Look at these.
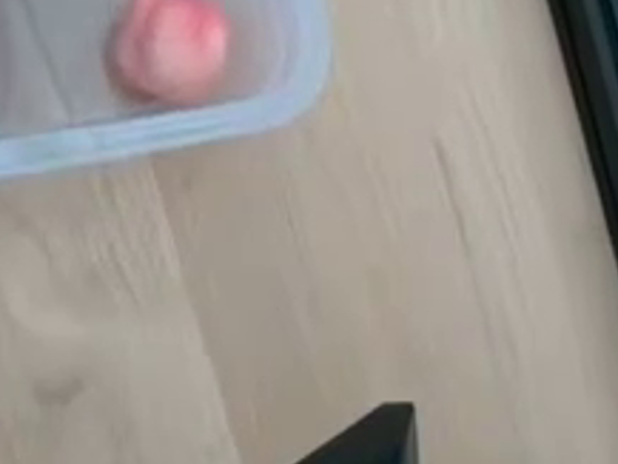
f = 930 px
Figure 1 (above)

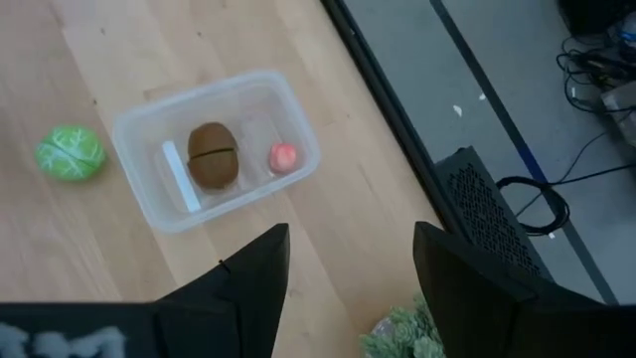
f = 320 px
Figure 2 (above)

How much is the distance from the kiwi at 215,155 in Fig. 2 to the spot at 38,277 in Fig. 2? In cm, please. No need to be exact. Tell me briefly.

Around 19 cm.

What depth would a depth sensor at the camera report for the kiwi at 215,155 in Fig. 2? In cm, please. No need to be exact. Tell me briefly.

30 cm.

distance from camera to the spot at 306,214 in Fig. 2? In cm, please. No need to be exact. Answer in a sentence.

The camera is 36 cm from the spot at 306,214 in Fig. 2.

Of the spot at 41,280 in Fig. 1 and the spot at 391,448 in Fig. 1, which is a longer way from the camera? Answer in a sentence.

The spot at 41,280 in Fig. 1 is more distant.

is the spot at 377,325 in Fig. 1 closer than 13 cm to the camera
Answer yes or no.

No

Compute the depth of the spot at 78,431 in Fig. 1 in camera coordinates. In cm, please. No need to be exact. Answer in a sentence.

It's 26 cm away.

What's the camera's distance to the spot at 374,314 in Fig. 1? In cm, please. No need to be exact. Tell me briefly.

About 30 cm from the camera.

